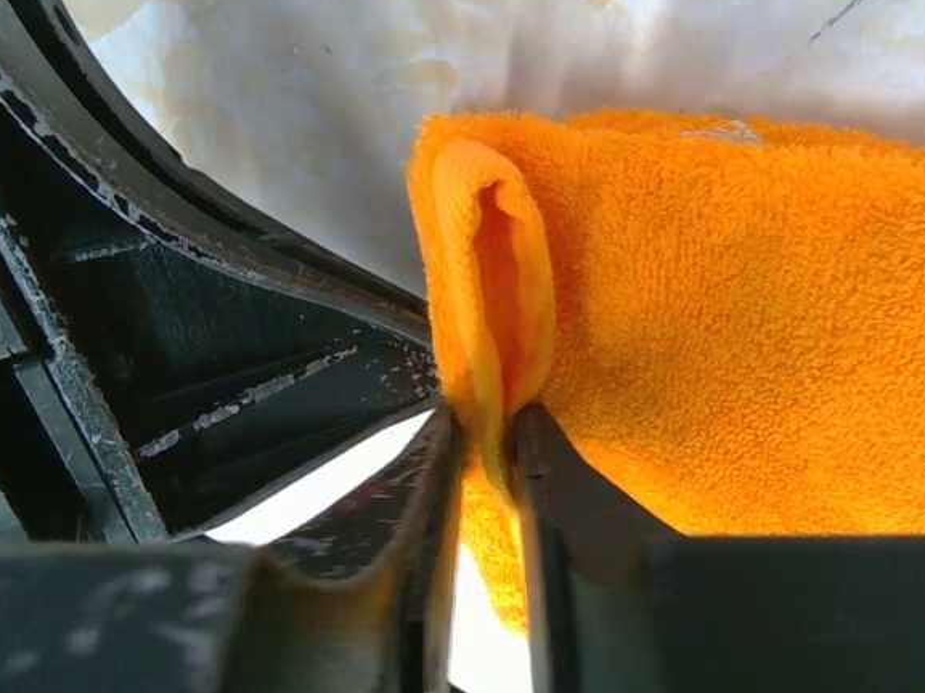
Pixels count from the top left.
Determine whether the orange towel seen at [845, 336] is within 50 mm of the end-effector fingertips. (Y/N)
N
